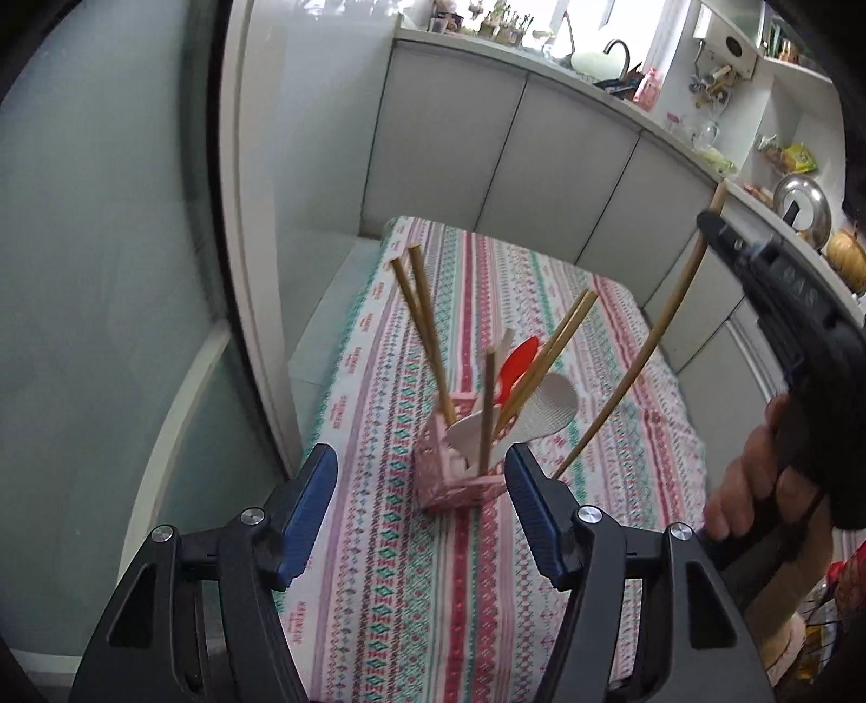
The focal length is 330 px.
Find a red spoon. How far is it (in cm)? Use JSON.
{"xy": [521, 357], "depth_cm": 24.4}
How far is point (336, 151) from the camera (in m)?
0.640
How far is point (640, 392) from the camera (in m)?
0.491
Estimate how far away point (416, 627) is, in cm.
22.3
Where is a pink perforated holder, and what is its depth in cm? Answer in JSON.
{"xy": [440, 484], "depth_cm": 23.4}
